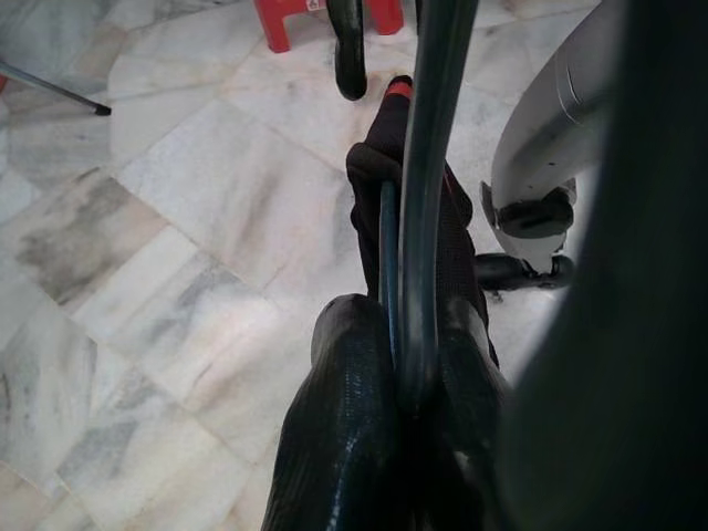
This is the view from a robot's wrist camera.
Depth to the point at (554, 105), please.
Somewhere near 31.2 cm.
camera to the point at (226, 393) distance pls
The camera is 86.8 cm from the point at (226, 393).
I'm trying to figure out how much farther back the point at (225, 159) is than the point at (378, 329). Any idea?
About 95.4 cm further away.
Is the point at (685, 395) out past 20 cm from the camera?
nope
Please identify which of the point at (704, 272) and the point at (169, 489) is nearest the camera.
Closer: the point at (704, 272)
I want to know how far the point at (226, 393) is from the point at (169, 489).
Looks like 20.5 cm.
